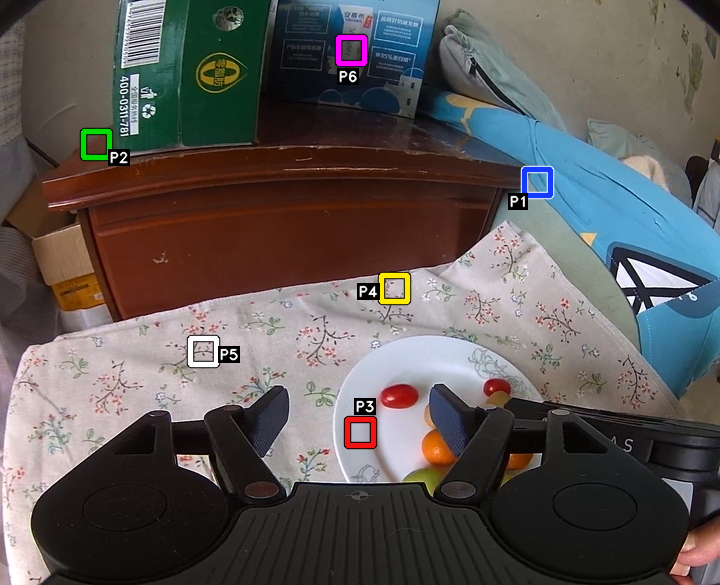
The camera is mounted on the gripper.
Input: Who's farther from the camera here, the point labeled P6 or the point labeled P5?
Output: That would be the point labeled P6.
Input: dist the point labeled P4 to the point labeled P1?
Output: They're about 219 millimetres apart.
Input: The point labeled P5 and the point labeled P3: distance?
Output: I get 159 millimetres.
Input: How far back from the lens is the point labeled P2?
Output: Close to 227 millimetres.
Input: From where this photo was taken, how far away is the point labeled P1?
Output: 339 millimetres or so.
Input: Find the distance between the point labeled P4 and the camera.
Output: About 391 millimetres from the camera.
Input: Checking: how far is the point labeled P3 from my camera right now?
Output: About 244 millimetres from the camera.
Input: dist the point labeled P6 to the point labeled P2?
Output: Just about 362 millimetres.
